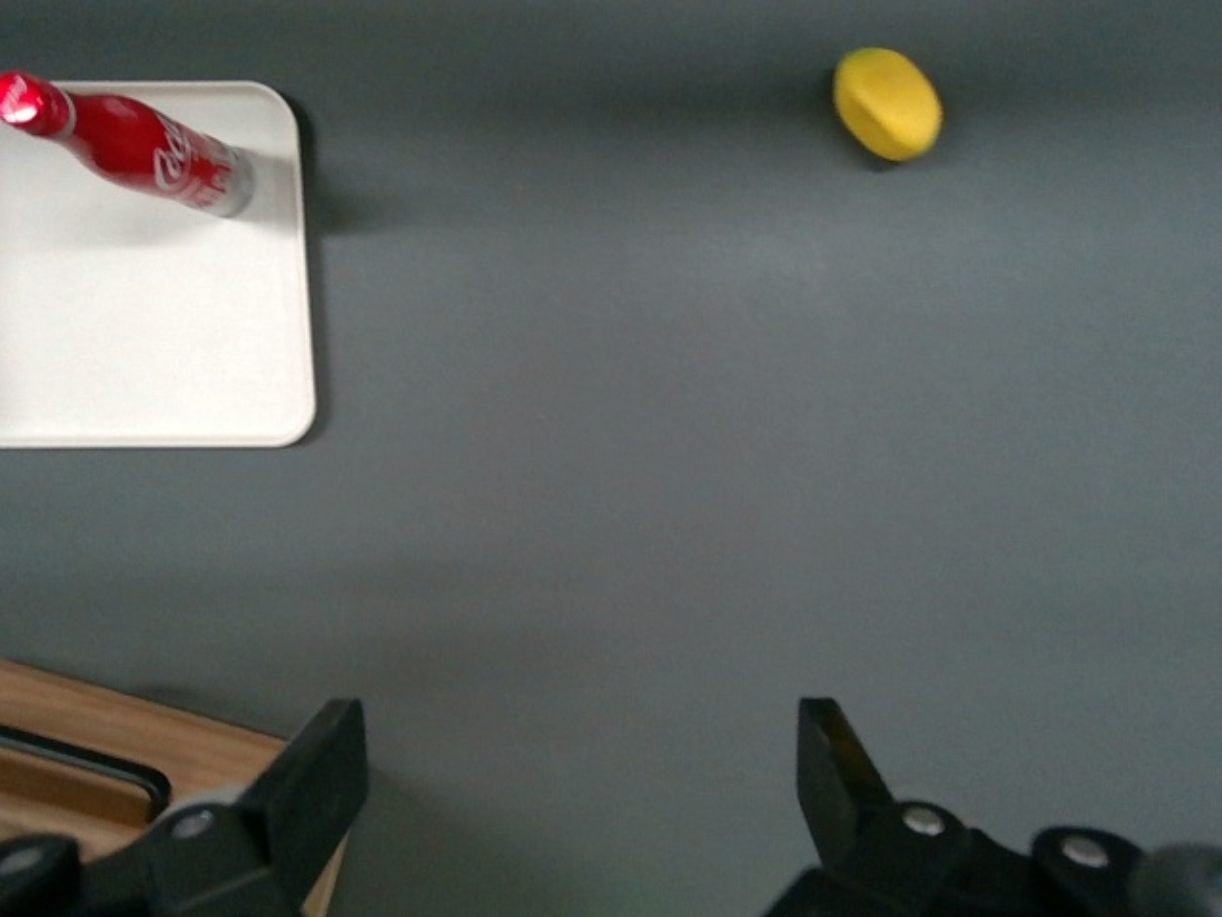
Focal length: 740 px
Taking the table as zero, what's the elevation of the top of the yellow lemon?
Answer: Roughly 0.05m
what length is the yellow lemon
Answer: Roughly 0.09m
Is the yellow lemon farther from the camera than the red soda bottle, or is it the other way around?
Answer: The yellow lemon
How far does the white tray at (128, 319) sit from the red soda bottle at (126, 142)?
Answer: Roughly 0.19m
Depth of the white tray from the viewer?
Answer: Roughly 0.56m
